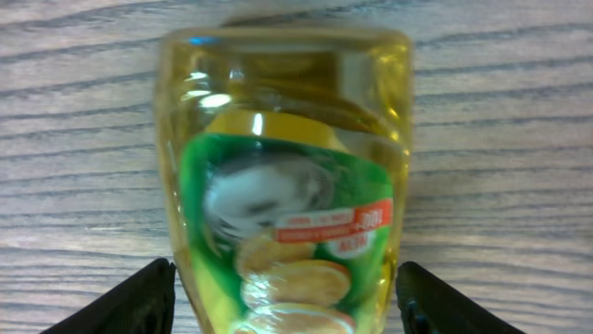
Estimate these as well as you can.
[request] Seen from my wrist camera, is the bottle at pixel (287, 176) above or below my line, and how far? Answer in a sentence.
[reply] I'd say 3.8 cm up.
